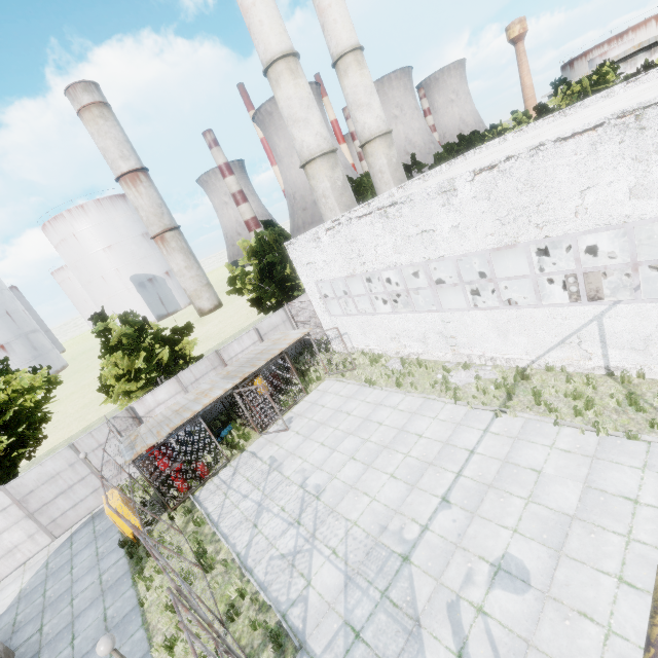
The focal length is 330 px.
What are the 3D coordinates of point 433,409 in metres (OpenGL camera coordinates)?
(4.26, -3.29, -13.43)

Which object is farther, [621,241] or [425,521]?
[621,241]

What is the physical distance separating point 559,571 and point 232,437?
14.5m

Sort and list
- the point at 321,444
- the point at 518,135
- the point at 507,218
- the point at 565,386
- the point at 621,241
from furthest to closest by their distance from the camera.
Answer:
the point at 518,135 → the point at 621,241 → the point at 321,444 → the point at 565,386 → the point at 507,218

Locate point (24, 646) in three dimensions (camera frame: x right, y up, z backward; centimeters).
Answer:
(-1053, -1095, -1136)

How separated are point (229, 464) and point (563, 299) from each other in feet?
60.6

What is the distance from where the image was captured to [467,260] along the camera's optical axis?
18562 millimetres

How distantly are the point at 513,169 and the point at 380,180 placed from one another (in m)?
19.7

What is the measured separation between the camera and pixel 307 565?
31.7ft

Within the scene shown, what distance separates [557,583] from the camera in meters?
6.99

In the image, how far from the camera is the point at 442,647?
6848 millimetres

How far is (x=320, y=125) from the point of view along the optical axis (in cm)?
2277

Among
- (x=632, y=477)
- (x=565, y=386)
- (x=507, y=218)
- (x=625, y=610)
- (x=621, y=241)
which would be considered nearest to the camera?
(x=625, y=610)

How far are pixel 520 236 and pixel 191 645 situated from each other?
42.6 feet

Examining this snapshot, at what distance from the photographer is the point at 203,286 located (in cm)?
6450

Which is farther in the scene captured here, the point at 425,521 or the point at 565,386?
the point at 565,386

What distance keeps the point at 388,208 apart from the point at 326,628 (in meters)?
14.0

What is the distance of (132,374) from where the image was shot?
1889cm

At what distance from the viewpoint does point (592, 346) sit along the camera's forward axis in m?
11.2

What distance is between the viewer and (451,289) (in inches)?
782

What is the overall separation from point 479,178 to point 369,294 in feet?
25.8

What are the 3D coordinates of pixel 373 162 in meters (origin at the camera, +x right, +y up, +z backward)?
(3.78, 14.03, -27.80)

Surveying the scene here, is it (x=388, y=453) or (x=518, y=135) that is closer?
(x=388, y=453)
